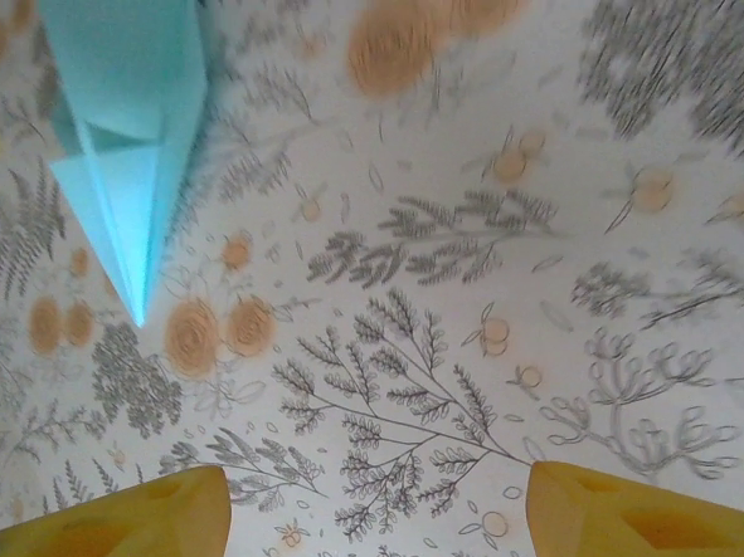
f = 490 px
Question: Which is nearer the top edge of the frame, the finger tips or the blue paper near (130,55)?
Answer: the blue paper near (130,55)

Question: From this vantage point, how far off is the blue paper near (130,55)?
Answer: 25.0 centimetres

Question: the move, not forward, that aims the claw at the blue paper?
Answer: left: 12.4 centimetres and up: 8.0 centimetres

